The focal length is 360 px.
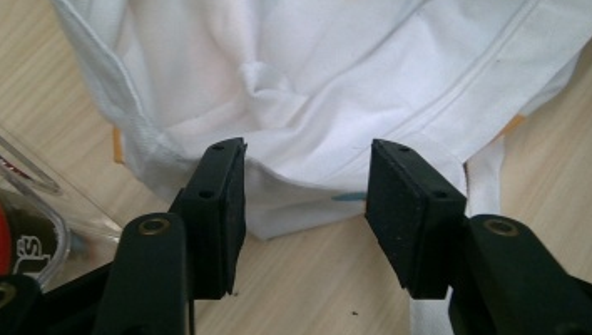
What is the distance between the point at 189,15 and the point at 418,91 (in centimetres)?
13.2

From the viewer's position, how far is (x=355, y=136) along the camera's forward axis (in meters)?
0.173

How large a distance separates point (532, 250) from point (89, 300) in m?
0.083

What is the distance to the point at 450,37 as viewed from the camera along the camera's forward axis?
0.643 ft

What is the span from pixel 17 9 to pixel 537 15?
288mm

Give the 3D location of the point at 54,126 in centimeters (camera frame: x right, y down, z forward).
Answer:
(-13.2, -2.2, 19.4)

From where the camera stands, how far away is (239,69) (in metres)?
0.162

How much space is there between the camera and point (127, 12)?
0.501 ft

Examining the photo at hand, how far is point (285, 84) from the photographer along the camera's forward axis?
6.98 inches

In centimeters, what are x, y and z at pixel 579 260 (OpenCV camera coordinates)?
(14.6, 4.8, 19.0)

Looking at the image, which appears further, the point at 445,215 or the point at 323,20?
the point at 323,20

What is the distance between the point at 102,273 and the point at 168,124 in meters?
0.125

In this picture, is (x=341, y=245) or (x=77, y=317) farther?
(x=341, y=245)

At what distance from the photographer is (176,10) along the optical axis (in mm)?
203

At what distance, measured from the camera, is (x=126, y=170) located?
18.9cm

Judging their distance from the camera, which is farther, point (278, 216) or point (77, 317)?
point (278, 216)

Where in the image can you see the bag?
(331,69)

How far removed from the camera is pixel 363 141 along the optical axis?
0.173 metres
